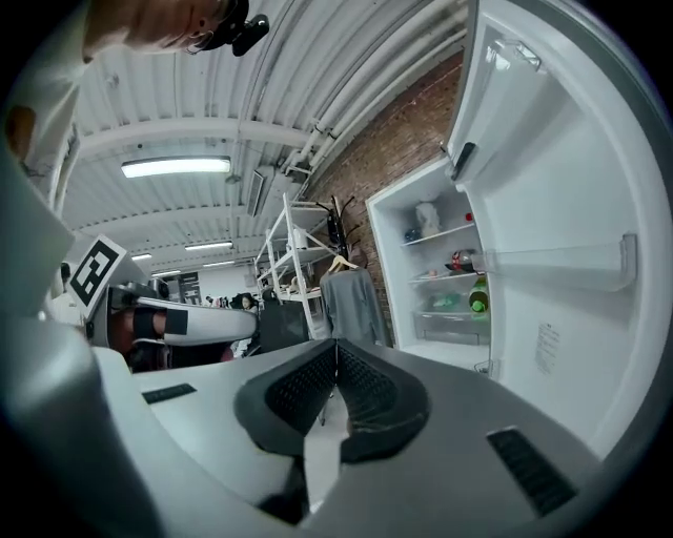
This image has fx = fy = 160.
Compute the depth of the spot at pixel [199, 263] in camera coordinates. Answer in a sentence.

Measured from the camera, the spot at pixel [199, 263] is 365.3 centimeters away.

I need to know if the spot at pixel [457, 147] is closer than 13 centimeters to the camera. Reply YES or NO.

NO

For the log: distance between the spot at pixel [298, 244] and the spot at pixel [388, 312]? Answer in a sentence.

Taking depth into account, the spot at pixel [298, 244] and the spot at pixel [388, 312] are 108.6 centimeters apart.

